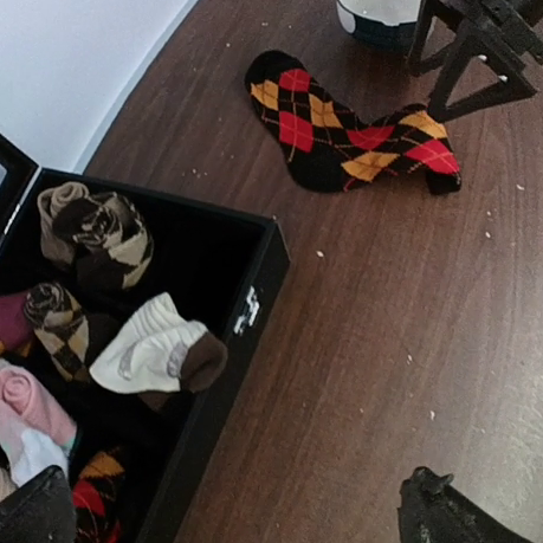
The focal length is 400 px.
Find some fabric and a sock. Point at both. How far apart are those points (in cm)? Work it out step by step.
Fabric: pixel (102, 224), depth ≈ 29.7 cm
Sock: pixel (336, 153), depth ≈ 34.5 cm
Offset in the image plane ≈ 21.1 cm
Depth offset = 34.5 − 29.7 = 4.8 cm
Straight-line distance = √(offset in the image plane² + depth offset²) = √(21.1² + 4.8²) = 21.6 cm
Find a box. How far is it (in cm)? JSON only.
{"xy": [220, 259], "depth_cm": 32.8}
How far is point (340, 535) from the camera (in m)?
0.26
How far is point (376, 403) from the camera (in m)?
0.28
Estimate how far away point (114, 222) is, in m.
0.29
